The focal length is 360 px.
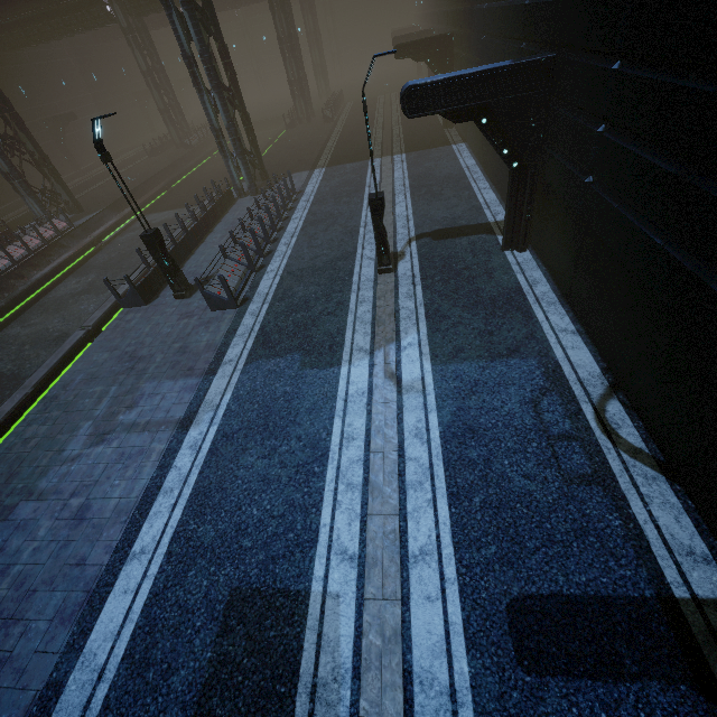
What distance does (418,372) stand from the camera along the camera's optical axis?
8539 mm

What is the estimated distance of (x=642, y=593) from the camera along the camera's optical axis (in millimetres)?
4859

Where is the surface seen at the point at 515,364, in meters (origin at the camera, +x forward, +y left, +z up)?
(8.19, -3.59, -0.14)

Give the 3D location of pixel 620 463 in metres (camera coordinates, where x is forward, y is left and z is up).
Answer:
(6.17, -4.50, -1.80)

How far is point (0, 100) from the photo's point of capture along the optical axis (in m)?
20.7

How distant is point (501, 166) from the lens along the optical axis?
47.5 ft

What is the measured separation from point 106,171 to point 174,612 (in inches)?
1714

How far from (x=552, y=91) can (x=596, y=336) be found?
6.04m

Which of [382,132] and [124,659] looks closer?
[124,659]

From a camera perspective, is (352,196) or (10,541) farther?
(352,196)

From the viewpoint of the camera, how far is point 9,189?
1299 inches

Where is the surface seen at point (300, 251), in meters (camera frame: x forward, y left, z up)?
(14.53, 2.34, 4.34)

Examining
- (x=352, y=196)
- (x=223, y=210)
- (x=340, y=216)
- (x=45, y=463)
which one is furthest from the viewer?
(x=223, y=210)

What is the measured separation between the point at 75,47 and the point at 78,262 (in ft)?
130

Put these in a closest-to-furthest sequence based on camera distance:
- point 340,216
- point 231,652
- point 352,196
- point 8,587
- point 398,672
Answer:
point 398,672
point 231,652
point 8,587
point 340,216
point 352,196

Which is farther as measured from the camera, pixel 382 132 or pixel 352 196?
pixel 382 132

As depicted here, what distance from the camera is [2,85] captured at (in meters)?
33.2

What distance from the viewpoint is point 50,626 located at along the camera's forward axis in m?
5.86

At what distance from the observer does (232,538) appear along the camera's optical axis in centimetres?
640

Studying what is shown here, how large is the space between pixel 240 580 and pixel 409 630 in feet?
9.13

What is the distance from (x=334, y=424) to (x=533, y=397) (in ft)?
13.9

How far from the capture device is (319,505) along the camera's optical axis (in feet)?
21.5

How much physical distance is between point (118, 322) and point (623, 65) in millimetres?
15241
